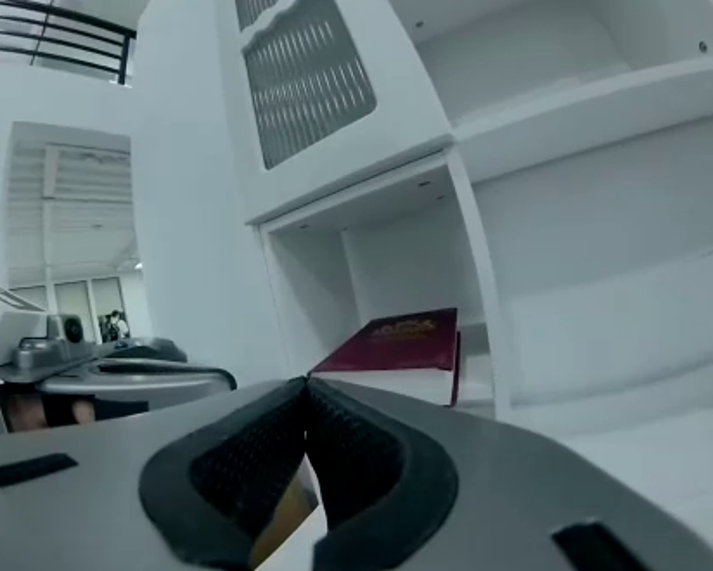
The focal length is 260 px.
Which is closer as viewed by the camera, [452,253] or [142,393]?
[142,393]

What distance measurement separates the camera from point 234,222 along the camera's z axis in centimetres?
73.9

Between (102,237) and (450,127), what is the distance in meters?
4.770

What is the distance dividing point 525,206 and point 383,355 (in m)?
0.351

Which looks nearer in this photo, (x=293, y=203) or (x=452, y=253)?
(x=293, y=203)

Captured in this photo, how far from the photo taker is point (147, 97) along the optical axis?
981 mm

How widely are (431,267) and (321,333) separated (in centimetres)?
23.3

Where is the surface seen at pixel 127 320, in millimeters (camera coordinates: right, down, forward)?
(-5263, 993, 4726)

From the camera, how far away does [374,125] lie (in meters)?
0.247

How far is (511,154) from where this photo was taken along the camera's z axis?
0.954 feet

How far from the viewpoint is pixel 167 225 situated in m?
0.977

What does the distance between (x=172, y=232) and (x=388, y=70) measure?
1.119 m

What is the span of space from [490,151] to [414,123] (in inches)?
3.95

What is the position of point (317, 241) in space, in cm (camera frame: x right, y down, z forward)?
(-7.0, -8.0, 46.7)

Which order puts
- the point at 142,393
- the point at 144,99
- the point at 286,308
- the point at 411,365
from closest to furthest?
the point at 142,393 → the point at 411,365 → the point at 286,308 → the point at 144,99

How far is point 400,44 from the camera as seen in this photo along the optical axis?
0.213m

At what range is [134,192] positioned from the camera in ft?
3.815

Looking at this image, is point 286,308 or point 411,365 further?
point 286,308

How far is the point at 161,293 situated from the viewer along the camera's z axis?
42.70 inches

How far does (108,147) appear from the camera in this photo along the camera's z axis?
44.73 inches

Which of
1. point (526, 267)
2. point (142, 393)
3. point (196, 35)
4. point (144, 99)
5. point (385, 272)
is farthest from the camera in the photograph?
point (144, 99)

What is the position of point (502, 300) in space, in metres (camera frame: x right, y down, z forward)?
(0.263, 0.030, 0.457)

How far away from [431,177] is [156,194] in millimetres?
1318
